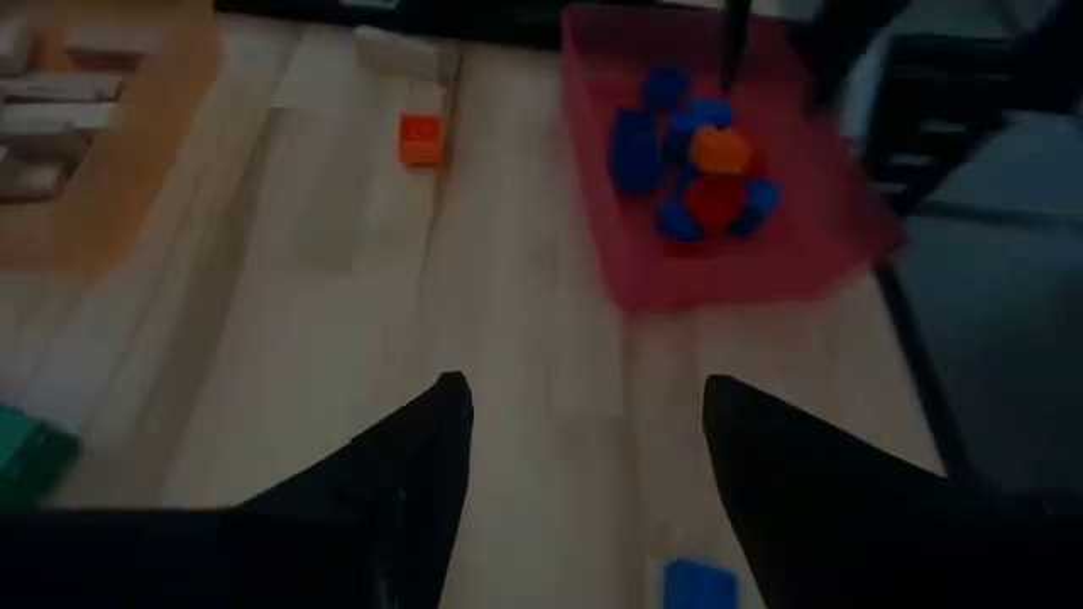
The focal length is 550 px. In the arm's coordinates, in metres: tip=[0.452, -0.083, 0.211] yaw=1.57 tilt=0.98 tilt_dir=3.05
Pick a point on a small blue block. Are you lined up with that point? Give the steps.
Small blue block: pixel (667, 83)
Spot straight below the gripper: (517, 583)
Gap right in the picture ≈ 0.110 m
Gap up in the picture ≈ 0.368 m
Picture right, in the arm's axes = (cos(yaw), sin(yaw)) = (cos(1.57), sin(1.57)) = (0.001, 1.000)
Picture up, in the arm's axes = (-sin(yaw), cos(yaw)) = (-1.000, 0.001)
Move = gap right · picture right + gap up · picture up = 0.110 · (0.001, 1.000) + 0.368 · (-1.000, 0.001) = (-0.368, 0.110) m
Goal = tip + move = (0.452, -0.083) + (-0.368, 0.110) = (0.084, 0.027) m
Distance to move = √((-0.368)² + 0.110²) = 0.384 m
Lined up (within 0.02 m)? 0.384 ≥ 0.02, so no
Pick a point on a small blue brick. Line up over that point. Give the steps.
Small blue brick: pixel (679, 225)
Spot straight below the gripper: (517, 583)
Gap right in the picture ≈ 0.105 m
Gap up in the picture ≈ 0.225 m
Picture right, in the arm's axes = (cos(yaw), sin(yaw)) = (cos(1.57), sin(1.57)) = (0.001, 1.000)
Picture up, in the arm's axes = (-sin(yaw), cos(yaw)) = (-1.000, 0.001)
Move = gap right · picture right + gap up · picture up = 0.105 · (0.001, 1.000) + 0.225 · (-1.000, 0.001) = (-0.225, 0.105) m
Goal = tip + move = (0.452, -0.083) + (-0.225, 0.105) = (0.227, 0.022) m
Distance to move = √((-0.225)² + 0.105²) = 0.248 m
Already lined up (within 0.02 m)? 0.248 ≥ 0.02, so no
